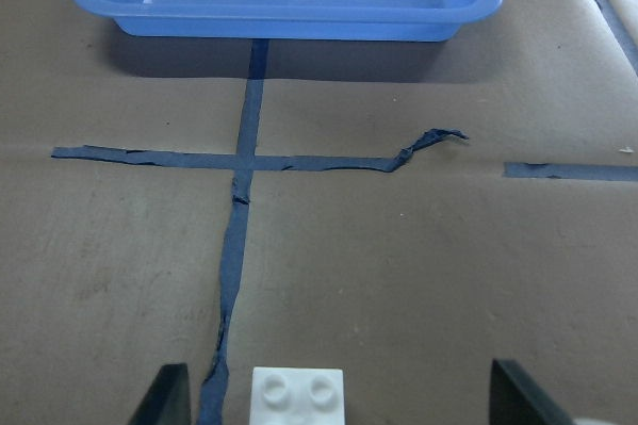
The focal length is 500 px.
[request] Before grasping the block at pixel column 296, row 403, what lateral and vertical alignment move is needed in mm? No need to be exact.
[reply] 13 to the left, 12 down
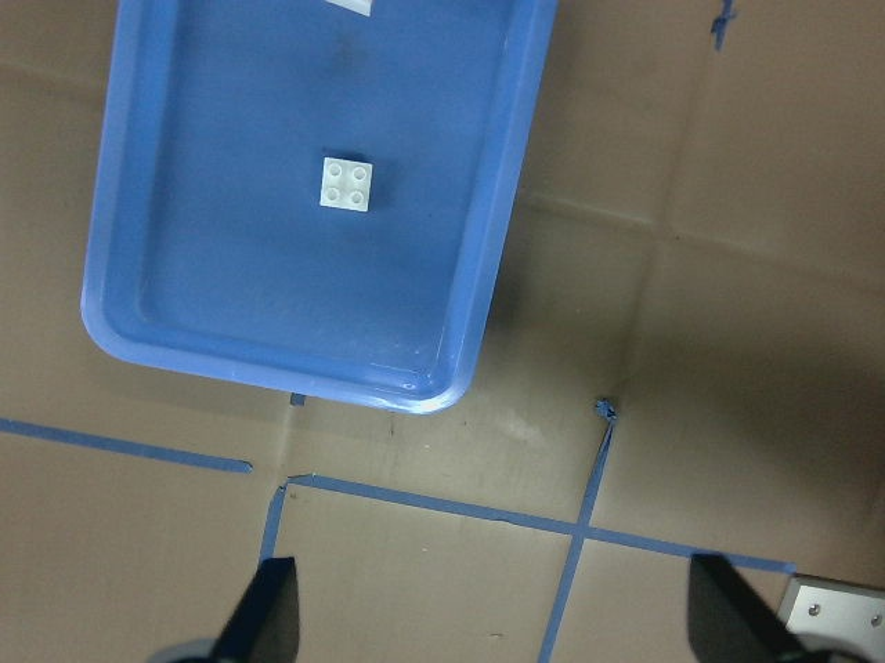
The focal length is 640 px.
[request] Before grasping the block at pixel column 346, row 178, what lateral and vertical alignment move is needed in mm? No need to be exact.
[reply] 81 to the left, 130 up
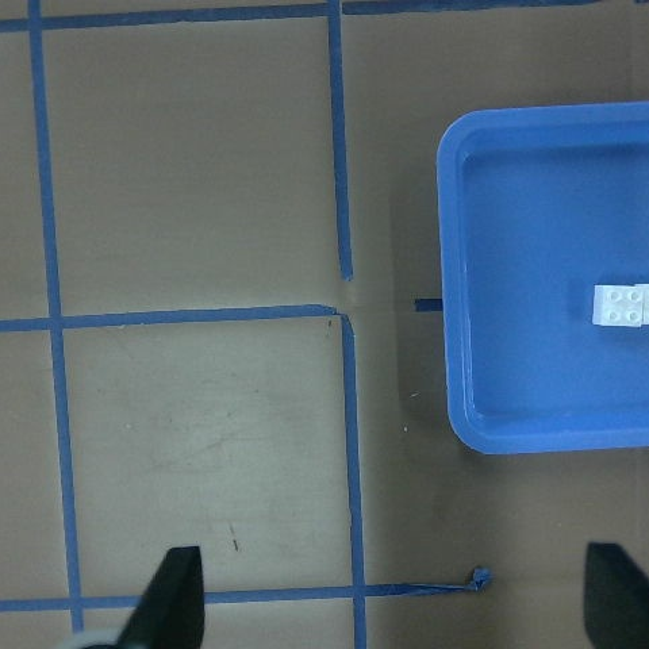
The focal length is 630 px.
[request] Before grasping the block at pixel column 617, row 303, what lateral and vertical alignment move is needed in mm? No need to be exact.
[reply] 196 to the right, 38 up
